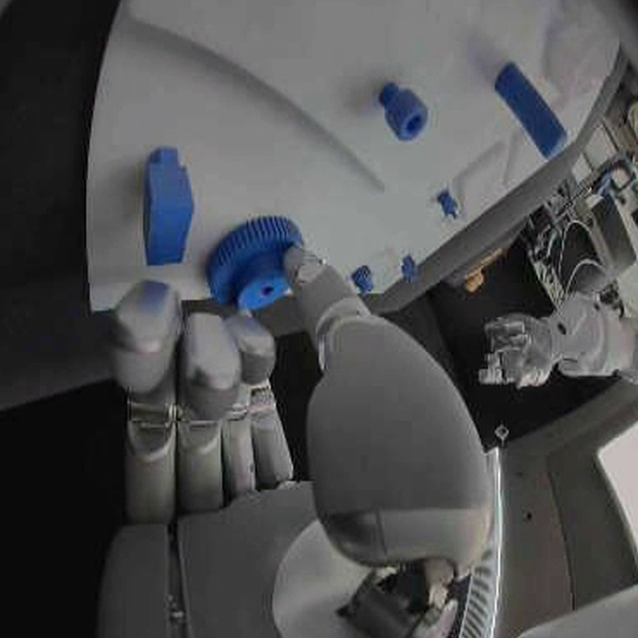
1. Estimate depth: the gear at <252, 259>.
Depth: 4.7 inches.
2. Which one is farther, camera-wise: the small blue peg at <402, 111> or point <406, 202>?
Point <406, 202> is deeper.
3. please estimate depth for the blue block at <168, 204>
I'd estimate 2.0 inches.
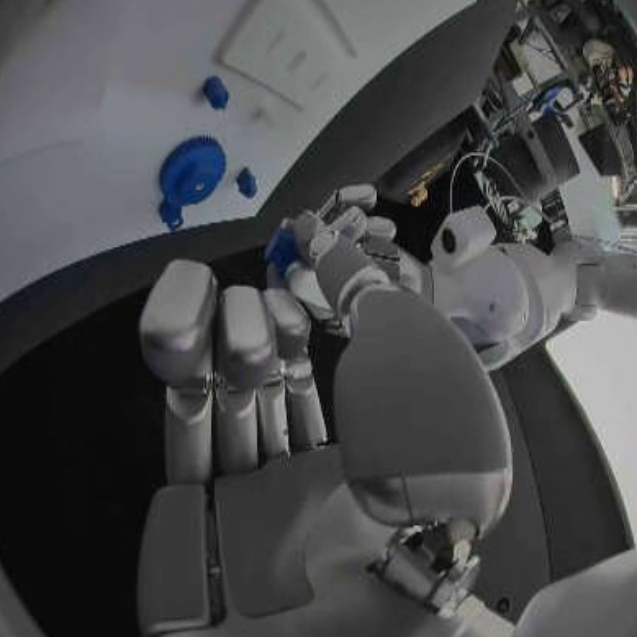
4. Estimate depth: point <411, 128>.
Depth: 15.1 inches.
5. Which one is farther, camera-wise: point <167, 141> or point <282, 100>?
Point <282, 100> is deeper.
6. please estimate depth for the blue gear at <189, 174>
I'd estimate 5.7 inches.
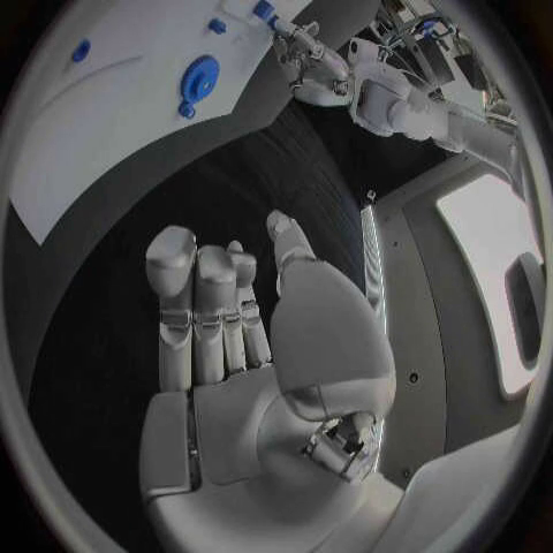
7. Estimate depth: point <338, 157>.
Depth: 91.6 inches.
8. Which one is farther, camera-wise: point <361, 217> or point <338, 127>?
Point <361, 217> is deeper.
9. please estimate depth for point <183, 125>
I'd estimate 7.2 inches.
